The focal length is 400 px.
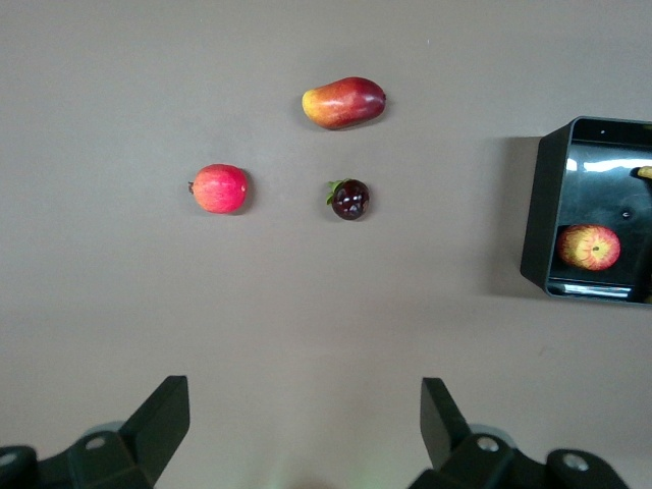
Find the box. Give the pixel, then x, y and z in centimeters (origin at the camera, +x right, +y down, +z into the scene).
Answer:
(538, 219), at (31.3, -4.4, 58.7)

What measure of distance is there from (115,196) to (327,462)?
0.585 meters

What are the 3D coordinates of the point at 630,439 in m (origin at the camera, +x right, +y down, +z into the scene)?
(0.510, 0.324, 0.666)

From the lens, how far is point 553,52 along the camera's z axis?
593mm

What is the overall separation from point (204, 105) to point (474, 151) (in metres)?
0.432

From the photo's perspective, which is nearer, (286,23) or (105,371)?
(286,23)

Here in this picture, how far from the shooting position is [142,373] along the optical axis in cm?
69.0

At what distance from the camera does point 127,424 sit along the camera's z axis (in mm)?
116

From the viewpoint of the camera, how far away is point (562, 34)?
58.9 cm

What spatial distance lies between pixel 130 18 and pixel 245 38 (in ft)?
0.599

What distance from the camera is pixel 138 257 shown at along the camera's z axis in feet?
2.168

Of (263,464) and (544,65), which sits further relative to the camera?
(263,464)

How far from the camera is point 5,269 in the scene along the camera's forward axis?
2.207 ft

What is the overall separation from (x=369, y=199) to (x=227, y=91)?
28.0cm

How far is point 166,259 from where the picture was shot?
2.163ft

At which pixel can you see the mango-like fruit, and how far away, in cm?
[343, 103], 56.1 cm

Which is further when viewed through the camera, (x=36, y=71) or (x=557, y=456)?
(x=36, y=71)

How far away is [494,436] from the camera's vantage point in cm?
10.8

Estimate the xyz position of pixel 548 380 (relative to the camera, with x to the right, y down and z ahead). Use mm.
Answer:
(369, 221, 659)
